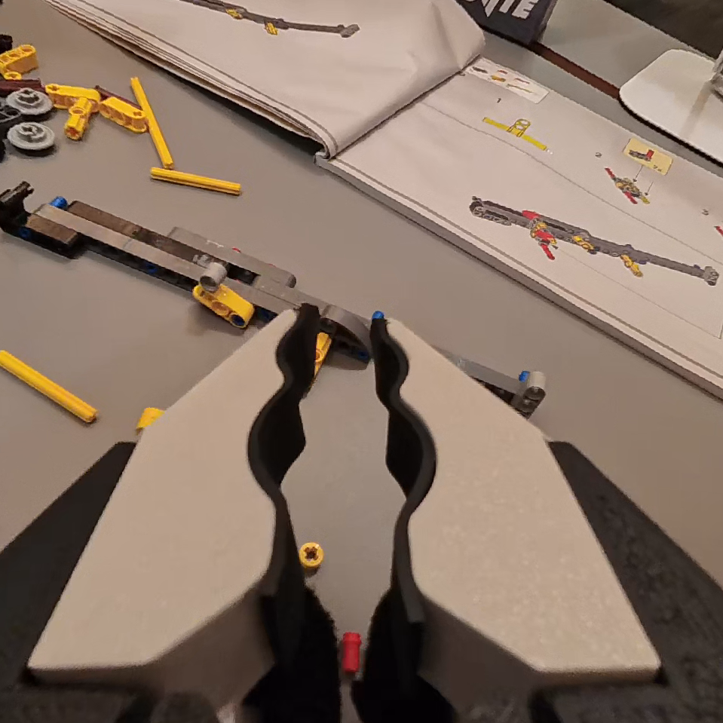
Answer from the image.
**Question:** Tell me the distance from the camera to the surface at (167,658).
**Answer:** 63 mm

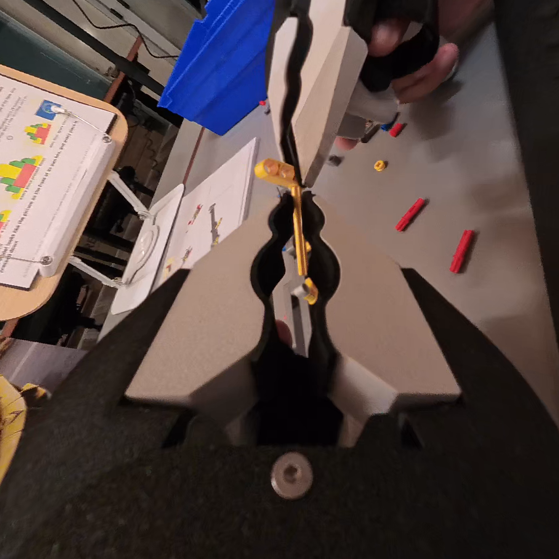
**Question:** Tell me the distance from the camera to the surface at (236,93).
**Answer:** 443 mm

